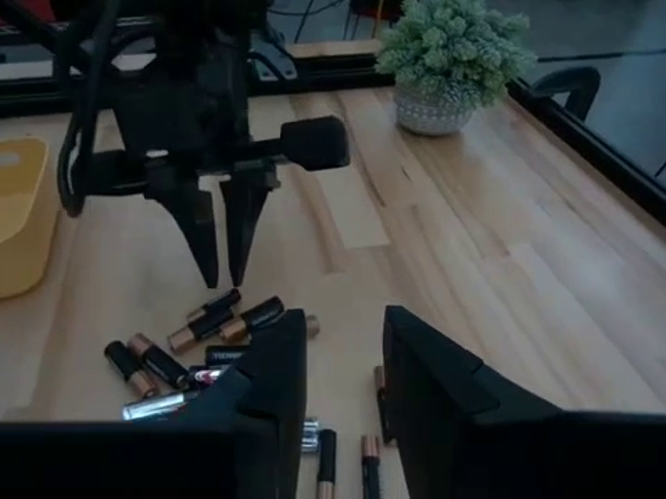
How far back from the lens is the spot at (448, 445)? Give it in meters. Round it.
The depth is 0.07 meters.
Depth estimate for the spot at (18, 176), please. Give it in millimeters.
It's roughly 395 millimeters from the lens.
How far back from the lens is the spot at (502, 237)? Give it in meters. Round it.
About 0.41 meters.
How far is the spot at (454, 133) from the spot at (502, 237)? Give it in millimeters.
Close to 181 millimeters.
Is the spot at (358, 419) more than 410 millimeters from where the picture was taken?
No
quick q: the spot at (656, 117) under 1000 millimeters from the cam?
No
